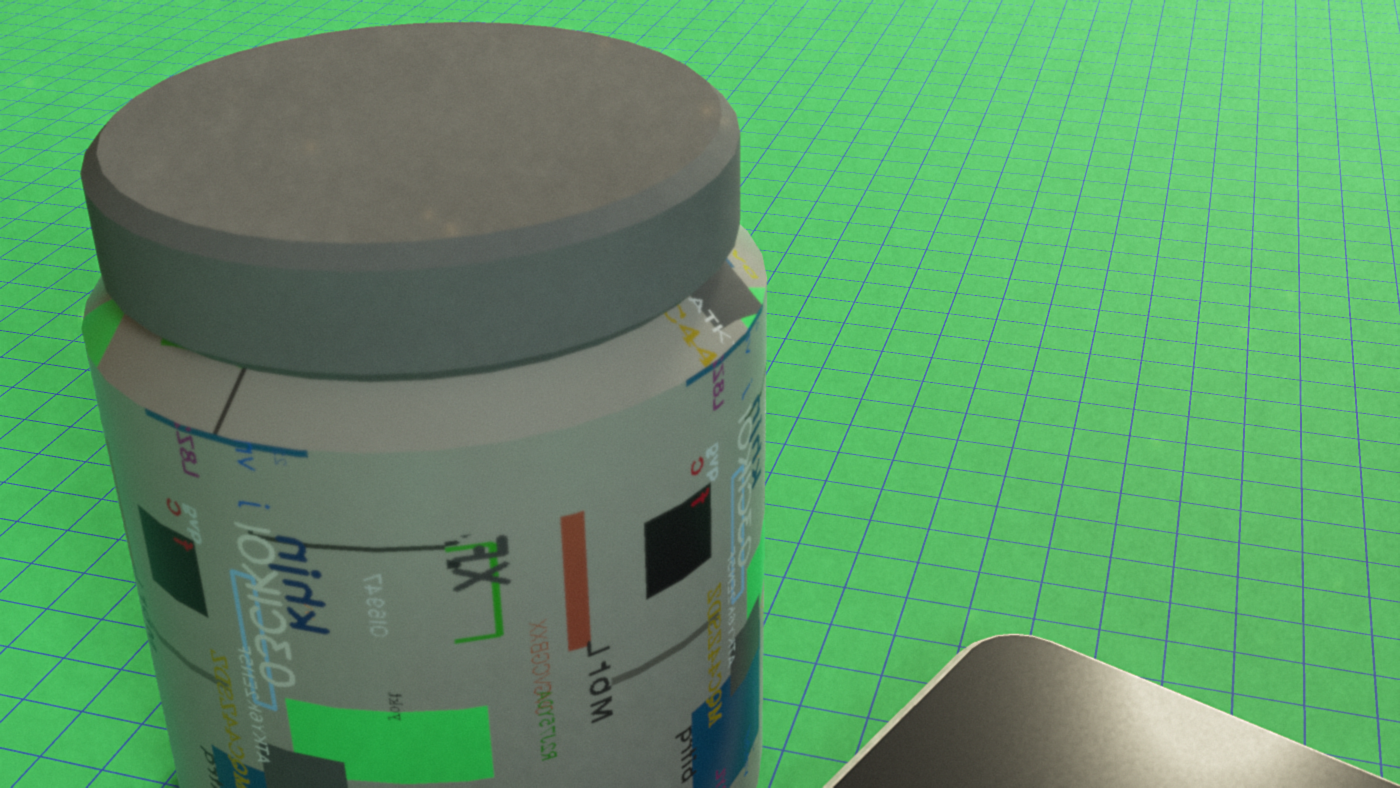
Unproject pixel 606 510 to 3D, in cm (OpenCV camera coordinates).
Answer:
(-1.0, 1.2, 17.7)

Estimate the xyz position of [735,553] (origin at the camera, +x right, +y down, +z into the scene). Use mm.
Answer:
(4, 19, 199)

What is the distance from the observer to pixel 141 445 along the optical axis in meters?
0.178

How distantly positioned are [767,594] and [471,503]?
0.368 feet

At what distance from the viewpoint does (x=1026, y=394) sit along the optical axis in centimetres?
33.0

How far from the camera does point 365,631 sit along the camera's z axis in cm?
17.7

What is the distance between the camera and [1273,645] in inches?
10.32

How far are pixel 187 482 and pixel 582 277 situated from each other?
0.047 m

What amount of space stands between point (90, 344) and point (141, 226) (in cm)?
2.4

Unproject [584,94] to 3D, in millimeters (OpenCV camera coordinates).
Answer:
(-13, -34, 195)

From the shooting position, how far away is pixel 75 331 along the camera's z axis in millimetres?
357

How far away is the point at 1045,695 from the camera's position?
9.44 inches

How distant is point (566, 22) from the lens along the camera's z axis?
53.9 cm

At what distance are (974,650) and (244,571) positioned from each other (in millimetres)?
115

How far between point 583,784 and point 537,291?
0.199ft

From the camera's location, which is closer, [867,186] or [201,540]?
[201,540]

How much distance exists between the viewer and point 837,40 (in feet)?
1.707

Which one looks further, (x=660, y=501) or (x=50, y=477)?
(x=50, y=477)

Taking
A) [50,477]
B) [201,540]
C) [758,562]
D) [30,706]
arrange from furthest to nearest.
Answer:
[50,477] → [30,706] → [758,562] → [201,540]

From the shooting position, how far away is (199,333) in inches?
6.62

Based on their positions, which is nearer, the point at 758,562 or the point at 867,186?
the point at 758,562

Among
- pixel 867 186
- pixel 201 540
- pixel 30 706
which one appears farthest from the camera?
pixel 867 186
